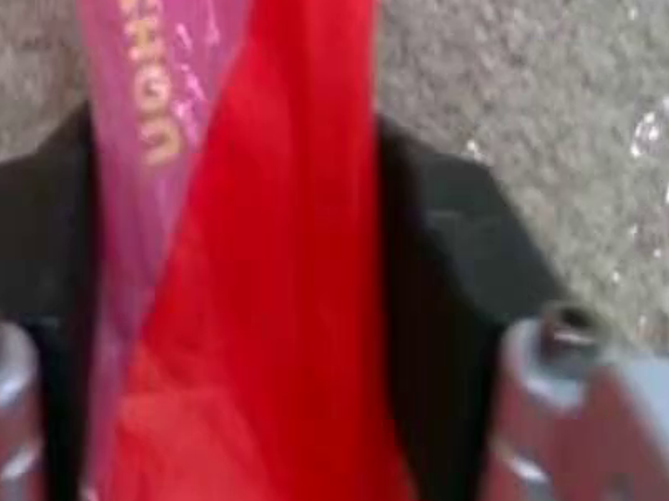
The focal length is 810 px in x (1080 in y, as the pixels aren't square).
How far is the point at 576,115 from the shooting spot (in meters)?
0.16

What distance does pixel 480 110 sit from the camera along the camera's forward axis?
151mm

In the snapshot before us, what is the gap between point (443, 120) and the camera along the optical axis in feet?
0.49

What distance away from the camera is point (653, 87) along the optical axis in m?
0.16

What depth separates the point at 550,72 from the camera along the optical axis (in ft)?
0.51

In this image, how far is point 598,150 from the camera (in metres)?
0.16

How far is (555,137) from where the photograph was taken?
155 mm
